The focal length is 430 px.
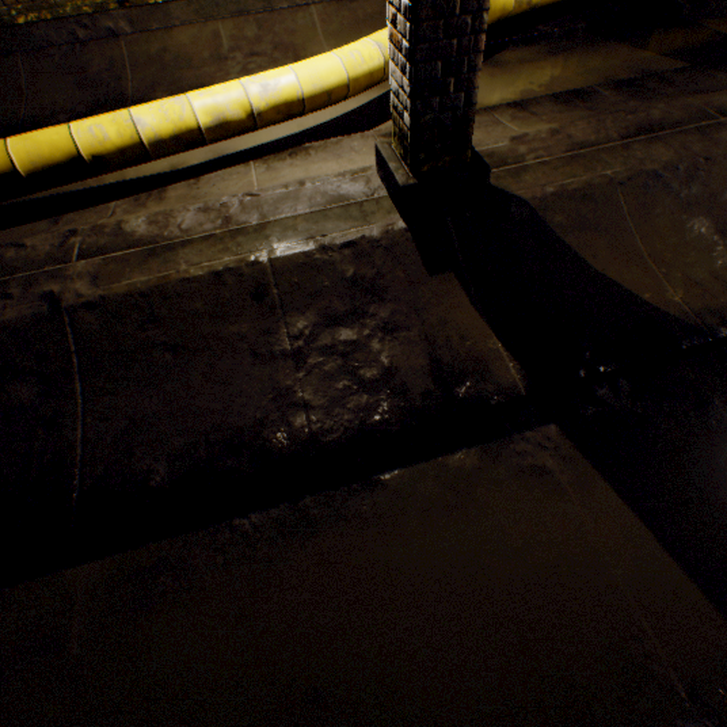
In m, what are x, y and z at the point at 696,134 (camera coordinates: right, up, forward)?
(2.59, 1.78, 3.28)

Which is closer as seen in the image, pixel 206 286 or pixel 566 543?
pixel 566 543

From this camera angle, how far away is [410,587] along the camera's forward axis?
6.79ft

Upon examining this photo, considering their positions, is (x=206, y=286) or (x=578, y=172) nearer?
(x=206, y=286)

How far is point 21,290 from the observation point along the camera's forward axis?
112 inches

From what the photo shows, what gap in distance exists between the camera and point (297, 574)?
215cm

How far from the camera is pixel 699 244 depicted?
2.96m

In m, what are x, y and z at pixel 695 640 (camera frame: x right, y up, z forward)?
(1.43, -1.20, 1.84)

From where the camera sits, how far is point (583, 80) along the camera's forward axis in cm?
499

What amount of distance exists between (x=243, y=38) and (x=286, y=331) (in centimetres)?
519

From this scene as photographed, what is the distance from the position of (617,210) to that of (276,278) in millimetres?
2432

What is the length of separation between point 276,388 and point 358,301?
0.76m

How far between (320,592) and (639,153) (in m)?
3.68

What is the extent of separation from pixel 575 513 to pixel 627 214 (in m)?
2.14

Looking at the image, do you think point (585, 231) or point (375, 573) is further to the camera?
point (585, 231)

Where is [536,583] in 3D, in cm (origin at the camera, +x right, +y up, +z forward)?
(81, -103, 203)

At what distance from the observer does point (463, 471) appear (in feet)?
7.80

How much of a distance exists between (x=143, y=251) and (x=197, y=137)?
1.55 meters

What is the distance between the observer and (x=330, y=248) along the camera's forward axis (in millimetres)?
2854

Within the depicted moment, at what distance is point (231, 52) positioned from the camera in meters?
5.68

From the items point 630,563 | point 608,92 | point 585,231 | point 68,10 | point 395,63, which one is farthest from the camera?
point 68,10

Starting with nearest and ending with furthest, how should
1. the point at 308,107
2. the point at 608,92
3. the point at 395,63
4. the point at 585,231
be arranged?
the point at 395,63, the point at 585,231, the point at 308,107, the point at 608,92

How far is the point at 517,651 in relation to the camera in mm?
1885
